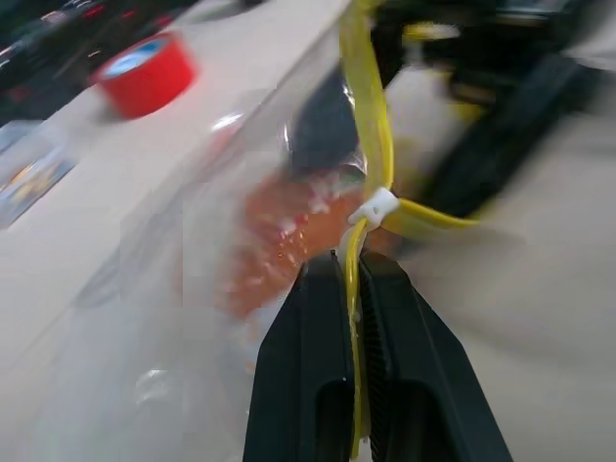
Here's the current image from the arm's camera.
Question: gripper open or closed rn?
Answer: Closed, or nearly so

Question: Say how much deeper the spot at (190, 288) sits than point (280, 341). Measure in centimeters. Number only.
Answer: 13.4

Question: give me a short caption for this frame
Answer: Gripper holding a yellow strip by clear plastic

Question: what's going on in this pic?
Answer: A black gripper holds a yellow strip with a small white piece on it, in front of clear plastic with something reddish-orange behind or inside it, and a red roll of tape sits on the pale surface in the blurry background.

